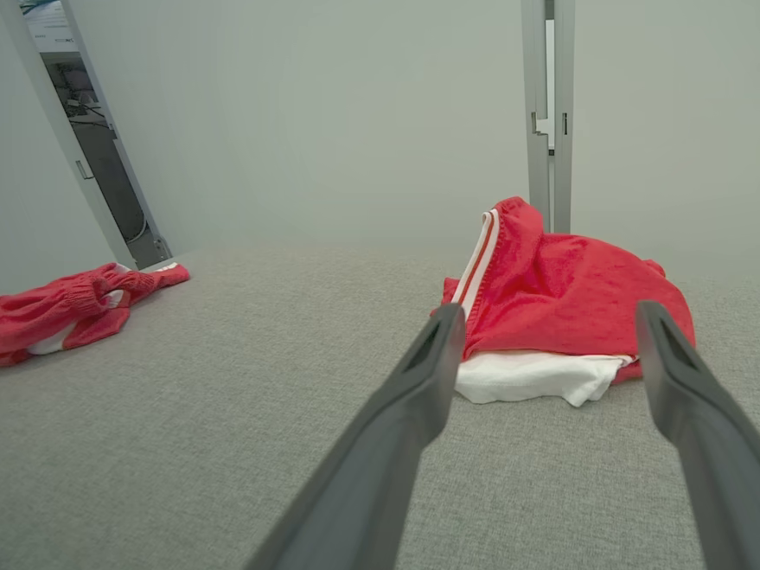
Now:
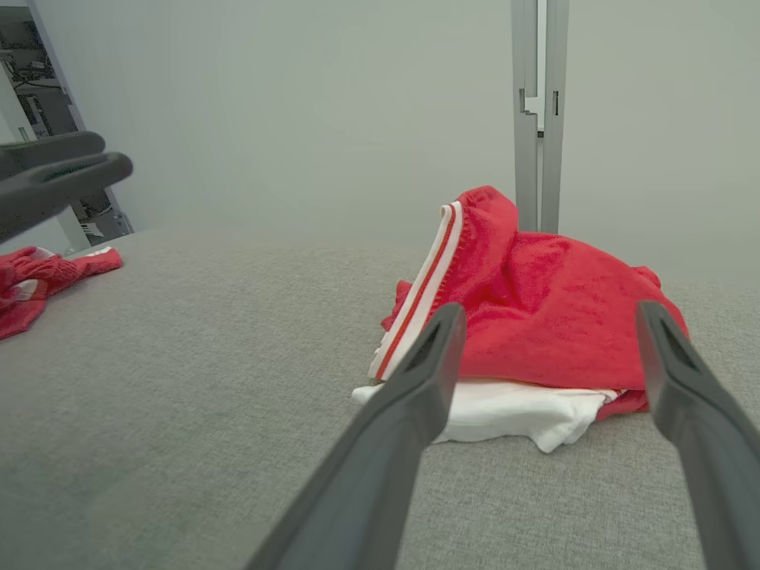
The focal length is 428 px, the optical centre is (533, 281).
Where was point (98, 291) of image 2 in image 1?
[174, 299]
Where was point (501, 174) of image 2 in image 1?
[516, 185]
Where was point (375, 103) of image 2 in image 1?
[400, 129]
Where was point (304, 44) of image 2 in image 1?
[335, 79]
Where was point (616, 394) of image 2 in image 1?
[631, 359]
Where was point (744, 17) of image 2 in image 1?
[732, 41]
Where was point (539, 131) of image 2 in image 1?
[550, 150]
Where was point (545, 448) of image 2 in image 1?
[575, 403]
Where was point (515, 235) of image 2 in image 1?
[542, 236]
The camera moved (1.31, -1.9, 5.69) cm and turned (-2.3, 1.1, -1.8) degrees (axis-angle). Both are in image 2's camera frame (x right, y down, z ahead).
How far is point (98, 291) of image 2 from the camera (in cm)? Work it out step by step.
In image 1: (174, 299)
Lens distortion: too large to triangulate
Depth by eye ≈ 38.3 cm
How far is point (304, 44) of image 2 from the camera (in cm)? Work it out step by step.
In image 1: (335, 79)
Lens distortion: small
Without the rotation = (335, 79) rotated by (2.3, -1.1, 1.8) degrees = (328, 49)
Parallax in x = 328 − 304 = 24 px
Pixels from centre = 328 − 533 = -205 px
Depth = (focal length × move right − pixels from centre × move ahead) / parallax = (428 × 1.31 − (-205) × 5.69) / 24 = (560.68 − (-1166.45)) / 24 = 1727.13 / 24 = 72.0 cm
